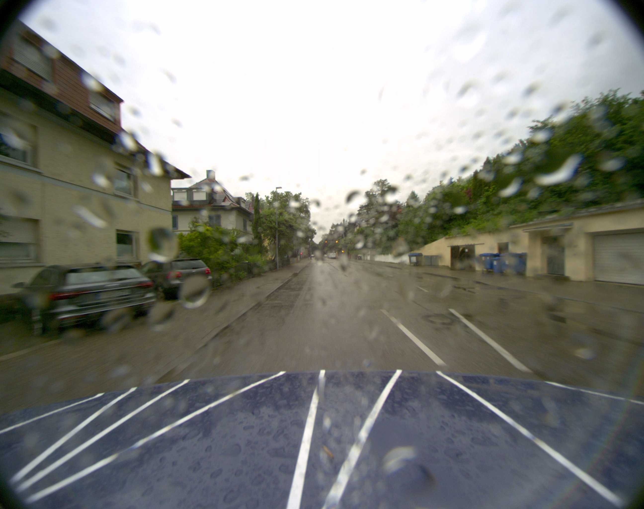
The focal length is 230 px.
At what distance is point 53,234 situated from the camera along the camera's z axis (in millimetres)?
7329

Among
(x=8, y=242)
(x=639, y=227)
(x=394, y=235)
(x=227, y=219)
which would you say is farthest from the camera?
(x=394, y=235)

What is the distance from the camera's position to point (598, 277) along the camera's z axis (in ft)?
32.3

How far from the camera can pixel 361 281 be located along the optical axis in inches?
574

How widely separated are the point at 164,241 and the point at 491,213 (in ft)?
82.8

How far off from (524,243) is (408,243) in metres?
13.5

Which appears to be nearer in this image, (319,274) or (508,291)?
(508,291)

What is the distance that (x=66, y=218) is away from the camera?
304 inches

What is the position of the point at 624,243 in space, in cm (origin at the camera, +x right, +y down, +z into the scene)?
(1195, -52, 897)

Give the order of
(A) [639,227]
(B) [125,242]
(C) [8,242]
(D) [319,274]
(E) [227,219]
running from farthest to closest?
(E) [227,219]
(D) [319,274]
(B) [125,242]
(A) [639,227]
(C) [8,242]

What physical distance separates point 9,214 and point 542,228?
20.9 metres

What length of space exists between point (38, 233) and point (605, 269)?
2097 centimetres

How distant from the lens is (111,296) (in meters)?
4.60

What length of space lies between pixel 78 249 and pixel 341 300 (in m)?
9.63

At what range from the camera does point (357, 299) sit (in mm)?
8822

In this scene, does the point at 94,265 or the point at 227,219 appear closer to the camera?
the point at 94,265

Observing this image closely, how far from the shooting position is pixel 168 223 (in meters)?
12.7

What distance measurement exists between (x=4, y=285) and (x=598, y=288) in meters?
21.0

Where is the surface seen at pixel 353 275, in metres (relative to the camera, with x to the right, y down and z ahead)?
(2.42, 1.54, 18.35)

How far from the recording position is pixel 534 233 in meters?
12.7

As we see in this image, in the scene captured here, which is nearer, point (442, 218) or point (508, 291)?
point (508, 291)

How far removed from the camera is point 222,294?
951 centimetres

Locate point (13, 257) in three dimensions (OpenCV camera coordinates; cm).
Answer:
(-902, 0, 658)
